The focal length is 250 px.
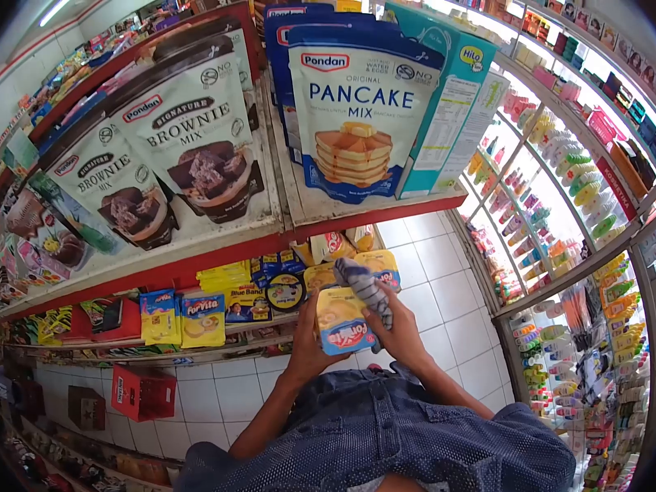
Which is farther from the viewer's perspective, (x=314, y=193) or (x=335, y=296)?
(x=335, y=296)

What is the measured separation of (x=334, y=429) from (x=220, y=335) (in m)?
0.44

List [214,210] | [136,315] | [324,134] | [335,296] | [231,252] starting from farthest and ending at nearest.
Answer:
[136,315], [335,296], [231,252], [214,210], [324,134]

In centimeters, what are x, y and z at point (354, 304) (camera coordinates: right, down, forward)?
(4.6, 10.3, 42.9)

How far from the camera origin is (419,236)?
1695 mm

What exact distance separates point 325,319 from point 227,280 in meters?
0.33

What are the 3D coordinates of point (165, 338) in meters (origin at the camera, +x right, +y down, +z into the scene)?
(-0.447, 0.256, 0.552)

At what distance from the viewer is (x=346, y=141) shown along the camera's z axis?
0.699ft

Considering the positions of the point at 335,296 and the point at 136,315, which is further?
the point at 136,315

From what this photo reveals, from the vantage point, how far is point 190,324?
0.59 m

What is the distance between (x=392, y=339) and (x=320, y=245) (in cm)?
25.2

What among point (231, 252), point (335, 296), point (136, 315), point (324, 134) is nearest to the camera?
point (324, 134)

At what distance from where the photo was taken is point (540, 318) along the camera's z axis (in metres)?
1.11

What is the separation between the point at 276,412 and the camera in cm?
35.7

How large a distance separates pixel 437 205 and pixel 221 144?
24.9 centimetres

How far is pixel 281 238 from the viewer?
290 millimetres

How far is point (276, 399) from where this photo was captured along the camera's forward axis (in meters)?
0.37

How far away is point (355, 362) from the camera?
133.7 cm

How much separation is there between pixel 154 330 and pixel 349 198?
64.4 cm

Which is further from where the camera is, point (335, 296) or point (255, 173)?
point (335, 296)

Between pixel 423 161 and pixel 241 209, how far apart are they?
20.0 cm

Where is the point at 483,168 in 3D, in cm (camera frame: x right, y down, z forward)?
(96.5, -48.0, 129.0)

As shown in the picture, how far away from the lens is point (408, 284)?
157.4 centimetres
